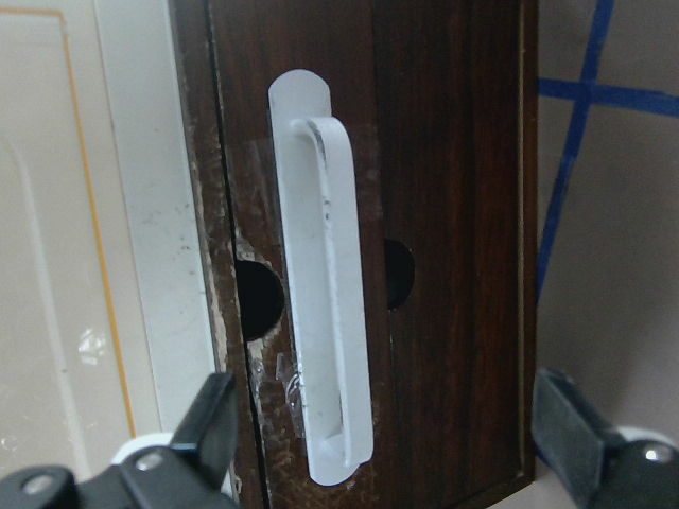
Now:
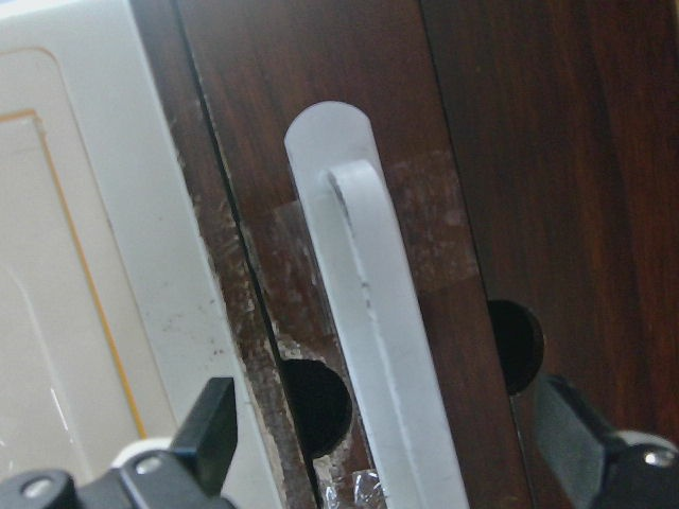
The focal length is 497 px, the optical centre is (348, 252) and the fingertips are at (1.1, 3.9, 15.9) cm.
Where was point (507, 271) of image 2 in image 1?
[400, 220]
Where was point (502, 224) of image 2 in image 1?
[401, 185]
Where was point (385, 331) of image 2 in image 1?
[335, 237]
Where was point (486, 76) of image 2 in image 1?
[405, 80]
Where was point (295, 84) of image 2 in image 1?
[281, 50]
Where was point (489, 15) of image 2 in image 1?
[413, 36]
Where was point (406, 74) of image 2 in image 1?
[356, 64]
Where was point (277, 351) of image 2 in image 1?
[235, 252]
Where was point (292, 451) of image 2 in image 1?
[235, 332]
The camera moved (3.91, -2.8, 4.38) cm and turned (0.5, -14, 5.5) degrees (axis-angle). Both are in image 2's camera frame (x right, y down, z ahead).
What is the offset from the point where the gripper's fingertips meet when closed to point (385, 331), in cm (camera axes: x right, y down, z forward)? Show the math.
Match in image 1: (335, 237)
Lens distortion: small
Without the rotation = (335, 237) rotated by (-0.5, 14, -5.5) degrees = (457, 236)
Disparity in y = 236 − 331 = -95 px
Pixels from centre = 236 − 252 = -16 px
Depth = (focal length × move down − pixels from centre × move ahead) / disparity = (497 × (-2.8) − (-16) × 4.38) / (-95) = (-1391.6 − (-70.08)) / (-95) = -1321.52 / (-95) = 13.9 cm
Right of the camera = (x − centre x) × depth / focal length = (385 − 348) × 13.9 / 497 = 1.0 cm
Down from the camera = (y − centre y) × depth / focal length = (331 − 252) × 13.9 / 497 = 2.2 cm
Offset = (right, down, depth) − fingertips = (1.0, 2.2, 13.9) − (1.1, 3.9, 15.9) = (-0.1, -1.7, -2.0) cm
Is that point where the fingertips would close? no
